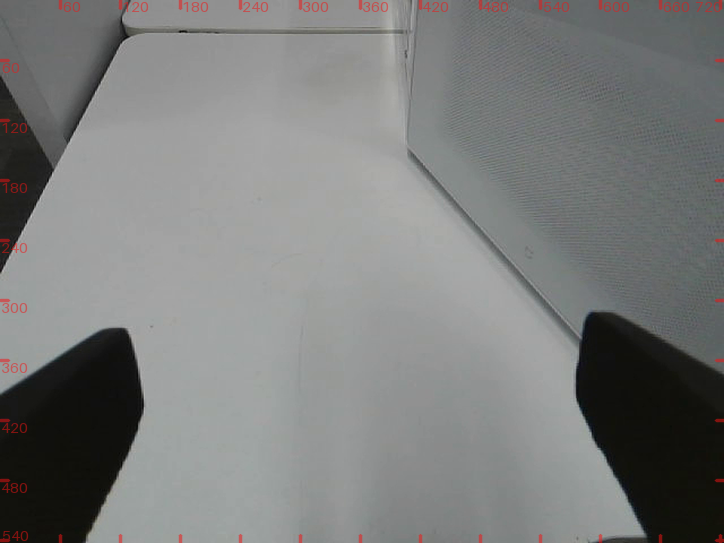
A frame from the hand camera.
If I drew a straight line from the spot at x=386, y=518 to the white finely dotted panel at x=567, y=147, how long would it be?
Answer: 25.2 centimeters
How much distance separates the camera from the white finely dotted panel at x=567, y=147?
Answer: 35.2 centimeters
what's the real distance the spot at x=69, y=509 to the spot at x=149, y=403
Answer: 31.0 centimeters
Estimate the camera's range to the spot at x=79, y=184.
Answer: 53.3 centimeters
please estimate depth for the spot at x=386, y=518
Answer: 33.3 centimeters
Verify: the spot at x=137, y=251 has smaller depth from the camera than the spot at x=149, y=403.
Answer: nope
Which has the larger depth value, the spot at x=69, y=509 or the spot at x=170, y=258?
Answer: the spot at x=170, y=258
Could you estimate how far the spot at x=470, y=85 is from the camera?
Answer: 42.3 centimeters
